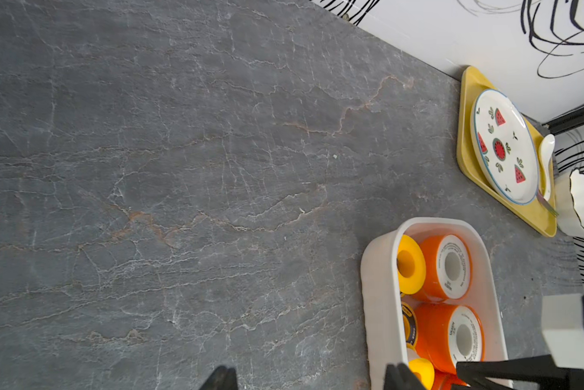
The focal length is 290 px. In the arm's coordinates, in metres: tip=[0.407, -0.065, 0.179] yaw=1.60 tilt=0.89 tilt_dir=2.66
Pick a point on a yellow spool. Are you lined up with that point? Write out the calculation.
Yellow spool: at (409, 253)
Where the gripper would land, going straight down: (203, 331)
Gap right in the picture ≈ 0.198 m
Gap up in the picture ≈ 0.068 m
Picture right, in the arm's axes = (cos(yaw), sin(yaw)) = (cos(1.60), sin(1.60)) = (-0.029, 1.000)
Picture up, in the arm's axes = (-sin(yaw), cos(yaw)) = (-1.000, -0.029)
Move = gap right × picture right + gap up × picture up = 0.198 × (-0.029, 1.000) + 0.068 × (-1.000, -0.029) = (-0.074, 0.196) m
Goal = tip + move = (0.407, -0.065) + (-0.074, 0.196) = (0.333, 0.131) m
Distance to move = √((-0.074)² + 0.196²) = 0.210 m
Lined up (within 0.02 m)? 0.210 ≥ 0.02, so no
